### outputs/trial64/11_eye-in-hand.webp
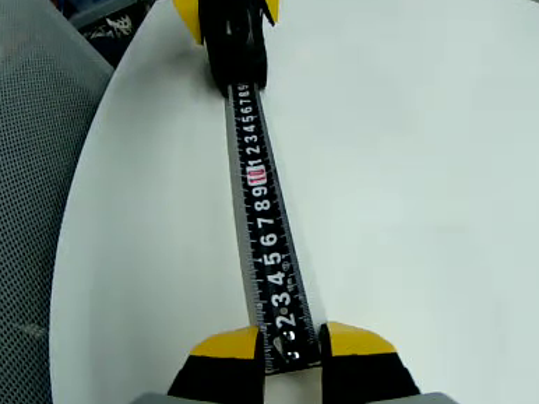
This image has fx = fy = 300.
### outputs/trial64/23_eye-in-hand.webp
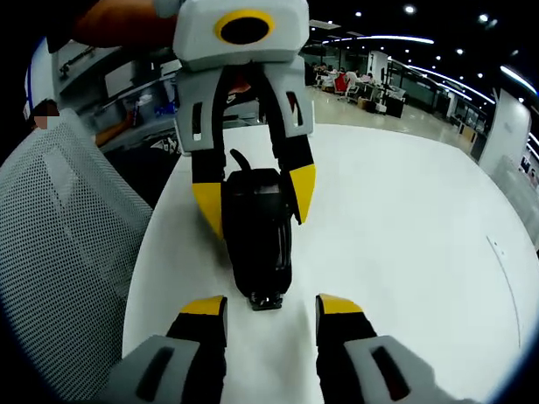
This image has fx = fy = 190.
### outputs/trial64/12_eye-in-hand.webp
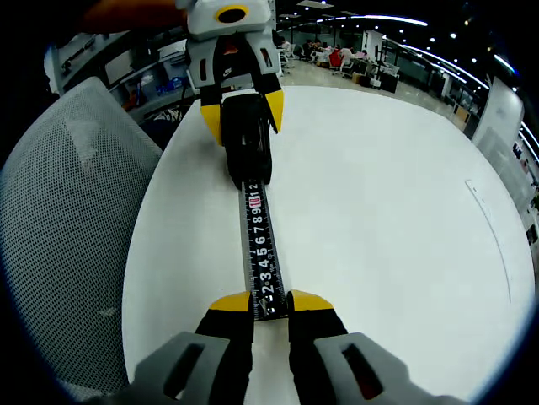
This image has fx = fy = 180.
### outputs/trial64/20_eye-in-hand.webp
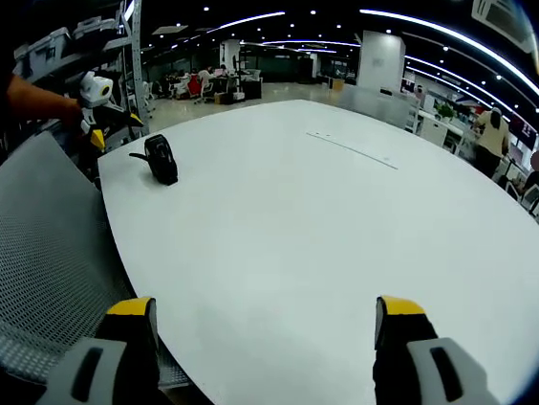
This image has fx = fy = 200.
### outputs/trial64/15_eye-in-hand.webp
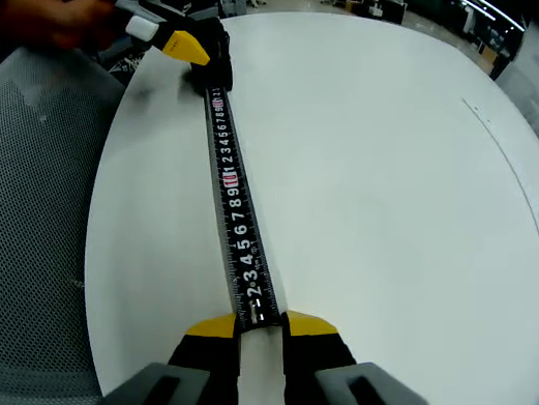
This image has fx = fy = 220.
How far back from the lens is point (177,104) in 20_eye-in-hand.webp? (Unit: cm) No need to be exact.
434

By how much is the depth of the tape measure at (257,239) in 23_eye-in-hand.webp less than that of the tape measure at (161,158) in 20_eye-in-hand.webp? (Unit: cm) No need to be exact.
23

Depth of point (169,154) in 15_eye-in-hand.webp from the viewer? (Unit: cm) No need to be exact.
19

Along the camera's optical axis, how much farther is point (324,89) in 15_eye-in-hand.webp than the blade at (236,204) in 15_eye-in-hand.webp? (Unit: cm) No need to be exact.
8

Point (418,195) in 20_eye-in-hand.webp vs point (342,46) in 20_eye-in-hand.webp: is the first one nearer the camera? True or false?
true

